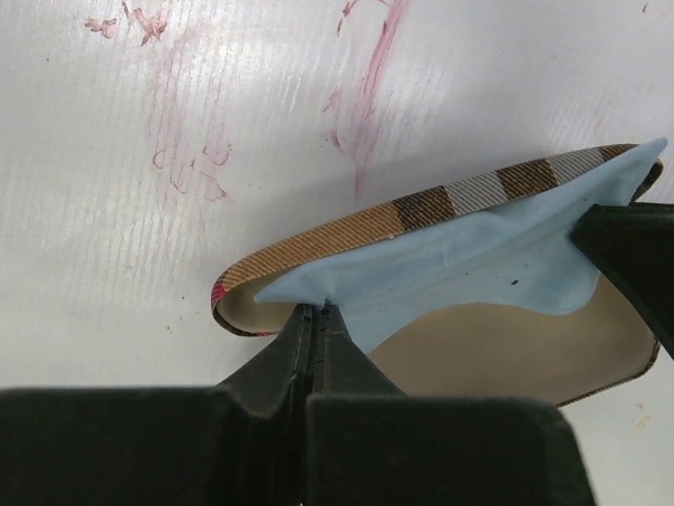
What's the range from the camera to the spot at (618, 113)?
That's 180 mm.

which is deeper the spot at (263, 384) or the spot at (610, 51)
The spot at (610, 51) is further away.

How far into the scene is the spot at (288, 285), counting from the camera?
I'd say 137 mm.

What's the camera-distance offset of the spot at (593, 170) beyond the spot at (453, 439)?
Just about 99 mm.

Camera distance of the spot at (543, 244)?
Depth: 151 mm.

